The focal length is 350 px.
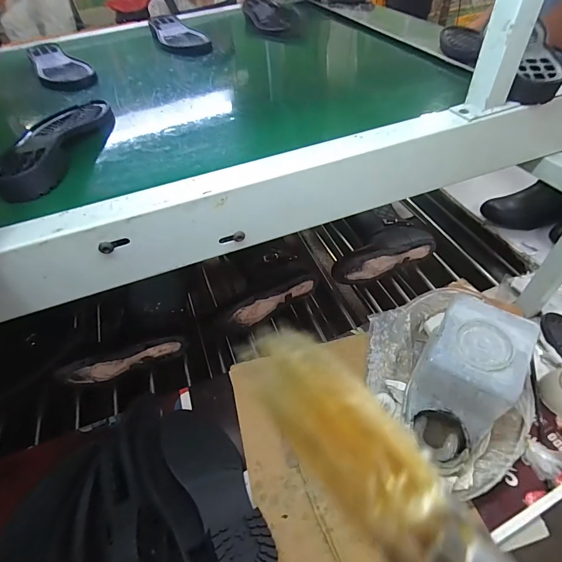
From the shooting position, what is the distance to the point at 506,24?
0.337 metres

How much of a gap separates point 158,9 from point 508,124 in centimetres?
135.9

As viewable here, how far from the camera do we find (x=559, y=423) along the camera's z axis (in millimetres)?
489

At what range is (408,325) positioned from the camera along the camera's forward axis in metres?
0.573

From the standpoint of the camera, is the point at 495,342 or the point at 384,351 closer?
the point at 495,342

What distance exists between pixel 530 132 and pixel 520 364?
0.309m

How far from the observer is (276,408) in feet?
1.697

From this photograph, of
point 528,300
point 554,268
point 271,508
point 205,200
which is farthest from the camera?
point 528,300

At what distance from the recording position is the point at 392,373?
0.538 meters

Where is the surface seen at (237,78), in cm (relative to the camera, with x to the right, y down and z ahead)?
(-7.3, -33.7, 57.7)

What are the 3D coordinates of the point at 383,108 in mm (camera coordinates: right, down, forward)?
(156, -260, 524)

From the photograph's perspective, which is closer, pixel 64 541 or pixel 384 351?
pixel 64 541

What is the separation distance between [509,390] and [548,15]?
880mm

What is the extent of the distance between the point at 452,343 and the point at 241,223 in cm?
28.5

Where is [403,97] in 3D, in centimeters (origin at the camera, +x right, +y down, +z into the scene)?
(18.7, -27.8, 52.7)

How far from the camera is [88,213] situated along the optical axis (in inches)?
12.96

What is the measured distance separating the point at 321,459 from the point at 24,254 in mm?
416

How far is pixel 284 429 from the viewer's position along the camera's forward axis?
0.495 metres

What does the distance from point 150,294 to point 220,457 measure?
0.327 metres

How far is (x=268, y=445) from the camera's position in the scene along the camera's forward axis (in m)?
0.486

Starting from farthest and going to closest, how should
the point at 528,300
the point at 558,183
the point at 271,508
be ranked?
the point at 528,300
the point at 558,183
the point at 271,508

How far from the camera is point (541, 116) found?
0.455 metres

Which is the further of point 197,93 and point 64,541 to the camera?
point 197,93
